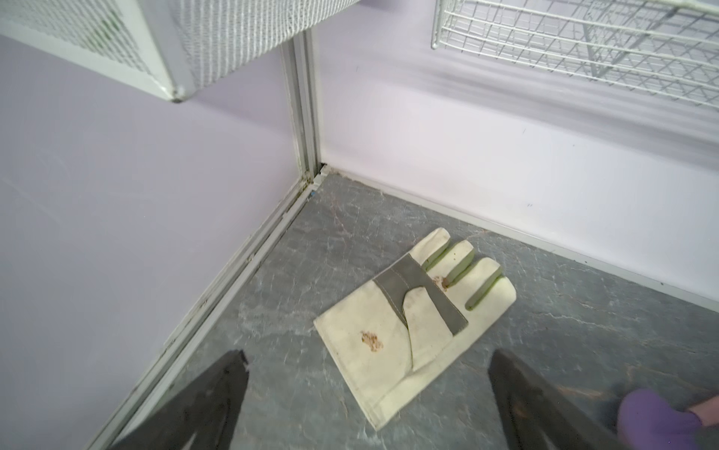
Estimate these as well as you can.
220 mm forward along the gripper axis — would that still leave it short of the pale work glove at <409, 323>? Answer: No.
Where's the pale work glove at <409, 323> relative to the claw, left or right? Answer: Right.
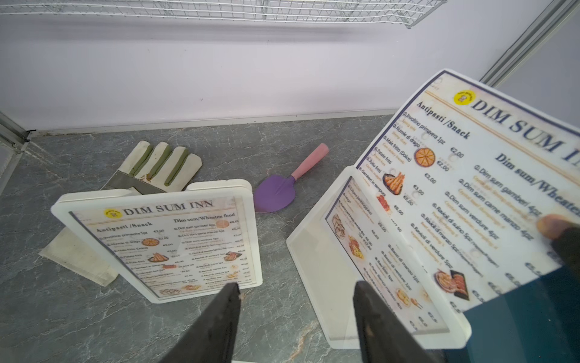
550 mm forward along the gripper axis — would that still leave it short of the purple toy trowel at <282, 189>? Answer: No.
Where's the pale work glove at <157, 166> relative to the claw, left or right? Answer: Left.
